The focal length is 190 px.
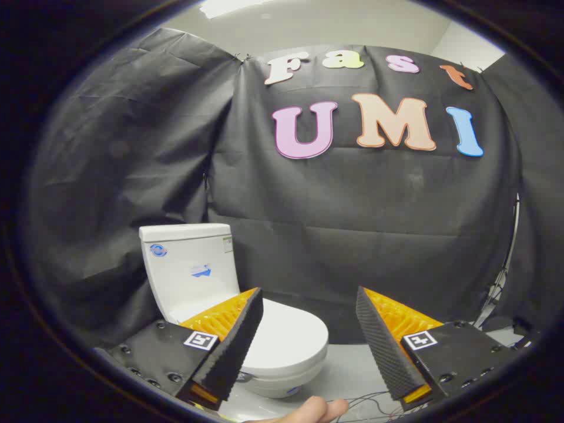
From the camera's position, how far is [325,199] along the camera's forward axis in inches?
28.61

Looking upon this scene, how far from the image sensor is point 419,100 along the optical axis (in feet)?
1.733

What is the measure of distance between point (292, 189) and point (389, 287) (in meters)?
0.600

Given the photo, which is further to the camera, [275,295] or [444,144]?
[275,295]

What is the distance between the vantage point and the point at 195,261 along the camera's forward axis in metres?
0.585

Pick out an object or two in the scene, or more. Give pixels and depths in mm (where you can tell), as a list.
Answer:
- white toilet (201, 286): 577 mm
- toilet lid (287, 335)

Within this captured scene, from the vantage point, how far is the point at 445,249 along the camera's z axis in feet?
1.689

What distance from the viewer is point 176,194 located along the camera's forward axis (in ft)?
2.738

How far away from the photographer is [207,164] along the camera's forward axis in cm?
96.4

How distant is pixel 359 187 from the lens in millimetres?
669

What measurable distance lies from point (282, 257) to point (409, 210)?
1.824 feet

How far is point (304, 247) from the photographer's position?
2.500ft

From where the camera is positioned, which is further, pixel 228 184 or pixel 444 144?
pixel 228 184

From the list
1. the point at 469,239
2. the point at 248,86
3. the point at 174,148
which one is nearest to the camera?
the point at 469,239

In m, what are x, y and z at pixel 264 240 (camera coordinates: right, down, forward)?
(-0.079, 0.146, 0.843)

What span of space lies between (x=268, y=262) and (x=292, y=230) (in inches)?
8.17

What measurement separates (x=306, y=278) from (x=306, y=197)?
0.385 meters

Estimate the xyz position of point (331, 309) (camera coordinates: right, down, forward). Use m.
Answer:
(0.194, 0.485, 0.706)
